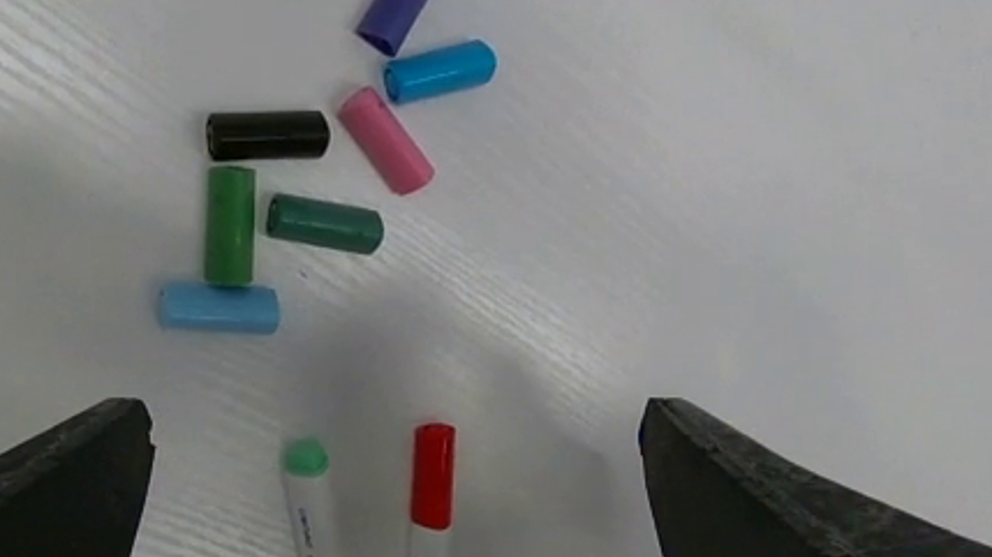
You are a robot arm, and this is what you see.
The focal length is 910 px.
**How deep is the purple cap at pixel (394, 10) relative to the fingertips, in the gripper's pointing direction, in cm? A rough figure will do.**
about 14 centimeters

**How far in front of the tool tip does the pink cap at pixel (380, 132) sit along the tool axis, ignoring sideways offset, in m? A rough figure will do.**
about 0.11 meters

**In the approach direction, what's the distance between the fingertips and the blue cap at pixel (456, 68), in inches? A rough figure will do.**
about 5 inches

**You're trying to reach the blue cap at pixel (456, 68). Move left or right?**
right

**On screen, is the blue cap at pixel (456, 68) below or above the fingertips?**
above

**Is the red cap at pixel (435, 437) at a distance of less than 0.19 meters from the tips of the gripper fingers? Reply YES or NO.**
YES

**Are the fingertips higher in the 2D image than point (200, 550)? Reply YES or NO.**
YES

